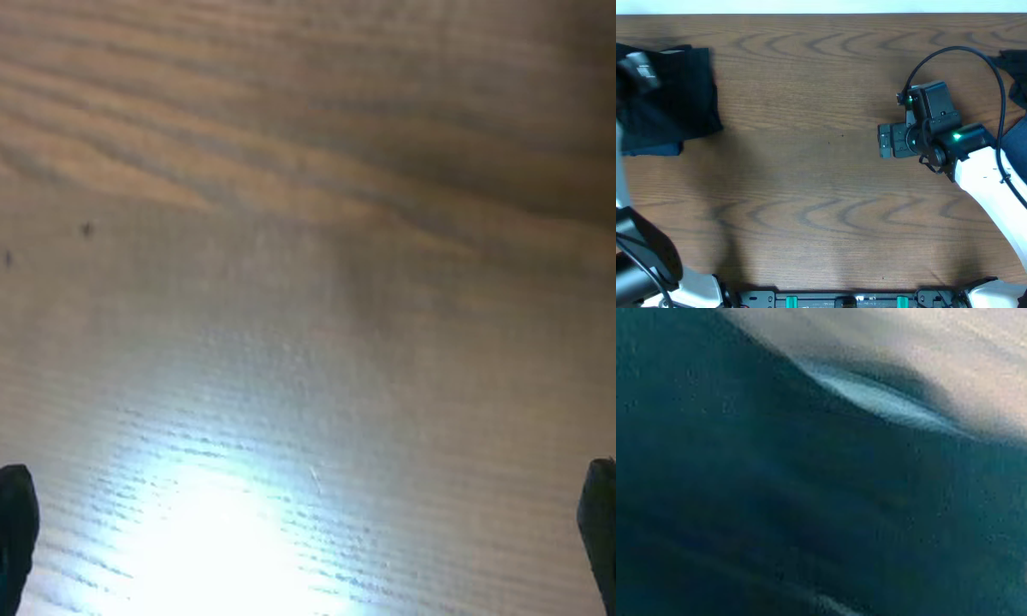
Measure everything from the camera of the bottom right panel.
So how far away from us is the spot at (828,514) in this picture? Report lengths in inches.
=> Its depth is about 10.4 inches.
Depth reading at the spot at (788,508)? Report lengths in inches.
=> Estimated at 10.3 inches.
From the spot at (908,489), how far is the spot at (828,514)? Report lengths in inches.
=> ~1.4 inches
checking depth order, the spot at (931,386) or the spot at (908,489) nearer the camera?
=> The spot at (908,489), I think.
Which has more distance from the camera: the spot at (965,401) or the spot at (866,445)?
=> The spot at (965,401), it's more distant.
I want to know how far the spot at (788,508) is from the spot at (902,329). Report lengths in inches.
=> Straight line: 6.3 inches.
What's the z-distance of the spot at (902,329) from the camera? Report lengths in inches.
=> 15.1 inches.
